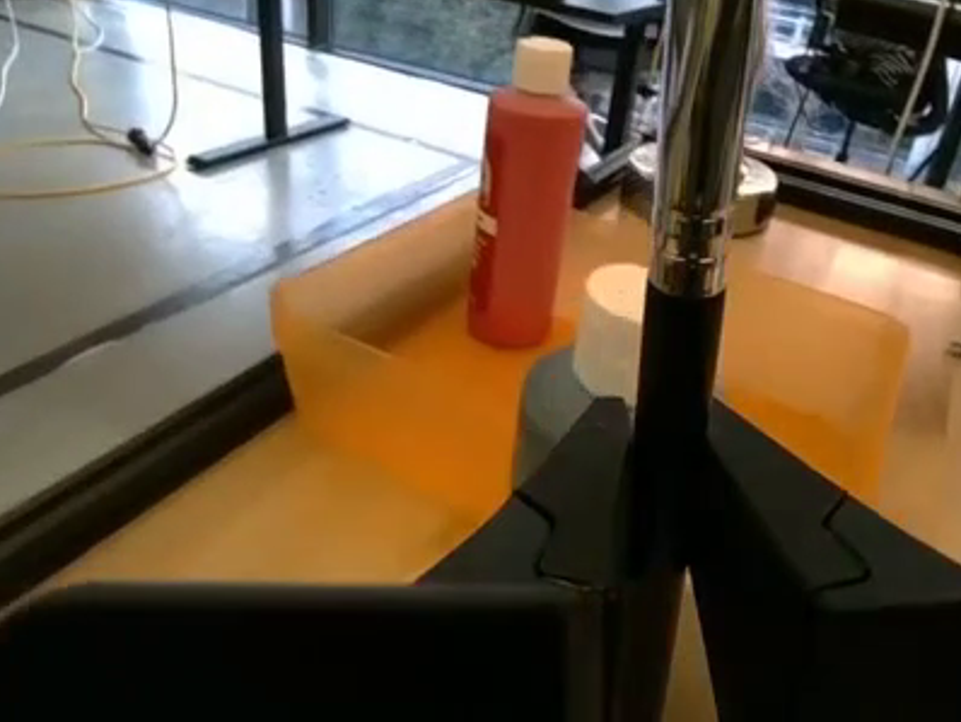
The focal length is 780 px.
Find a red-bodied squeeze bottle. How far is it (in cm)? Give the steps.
Position in the image: (525, 216)
Edges: (498, 345), (549, 40)
Span in the image = sqrt((549 - 498)**2 + (345 - 40)**2) = 309 px
True span ~ 16.6 cm
Distance from the camera = focal length * true span / span in the image = 780 * 16.6 / 309 = 41.9 cm
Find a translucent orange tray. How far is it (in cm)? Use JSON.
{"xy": [341, 346], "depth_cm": 31.4}
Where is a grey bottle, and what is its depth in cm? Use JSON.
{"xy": [616, 324], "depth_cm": 16.5}
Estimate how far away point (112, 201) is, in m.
2.396
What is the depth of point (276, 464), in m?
0.335
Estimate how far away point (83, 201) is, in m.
2.368
